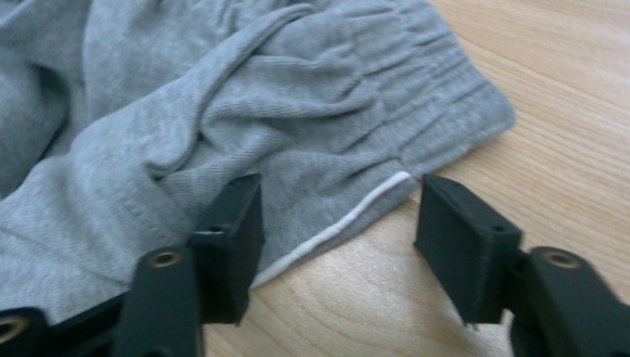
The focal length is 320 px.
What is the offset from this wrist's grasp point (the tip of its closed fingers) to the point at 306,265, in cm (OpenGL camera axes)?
(-1.1, -2.0, 1.2)

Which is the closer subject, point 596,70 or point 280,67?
point 280,67

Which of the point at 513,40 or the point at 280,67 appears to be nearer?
the point at 280,67

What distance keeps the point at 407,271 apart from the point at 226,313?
0.060 meters

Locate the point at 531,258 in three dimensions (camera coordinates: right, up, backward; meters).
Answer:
(0.042, -0.016, -0.063)

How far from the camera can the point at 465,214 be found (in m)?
0.070

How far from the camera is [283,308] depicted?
0.103 metres

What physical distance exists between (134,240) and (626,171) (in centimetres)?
16.3

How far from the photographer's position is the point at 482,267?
0.217 ft

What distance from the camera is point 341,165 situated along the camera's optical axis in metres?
0.096

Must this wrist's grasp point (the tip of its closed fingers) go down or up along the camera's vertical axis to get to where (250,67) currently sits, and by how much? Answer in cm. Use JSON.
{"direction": "up", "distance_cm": 4.3}

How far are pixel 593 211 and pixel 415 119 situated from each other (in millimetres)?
69

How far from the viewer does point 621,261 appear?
100 millimetres

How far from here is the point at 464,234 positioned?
70 mm

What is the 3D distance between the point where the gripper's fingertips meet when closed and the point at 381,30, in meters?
0.063

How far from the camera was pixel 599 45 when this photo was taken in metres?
0.137

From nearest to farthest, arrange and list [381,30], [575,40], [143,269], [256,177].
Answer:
1. [143,269]
2. [256,177]
3. [381,30]
4. [575,40]

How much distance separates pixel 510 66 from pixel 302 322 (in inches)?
5.19

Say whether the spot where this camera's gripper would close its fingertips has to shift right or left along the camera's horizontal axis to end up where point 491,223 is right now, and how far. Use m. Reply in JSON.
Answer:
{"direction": "right", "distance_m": 0.028}

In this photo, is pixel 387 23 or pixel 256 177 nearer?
pixel 256 177

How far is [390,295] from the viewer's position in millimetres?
102

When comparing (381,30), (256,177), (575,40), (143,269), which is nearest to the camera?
(143,269)

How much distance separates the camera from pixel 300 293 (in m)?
0.104

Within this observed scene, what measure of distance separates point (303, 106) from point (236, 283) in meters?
0.055

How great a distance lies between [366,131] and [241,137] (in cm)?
3.8

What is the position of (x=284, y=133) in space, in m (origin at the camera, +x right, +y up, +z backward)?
(-0.009, 0.014, -0.100)

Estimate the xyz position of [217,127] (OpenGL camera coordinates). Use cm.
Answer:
(-2.9, 1.5, -9.8)
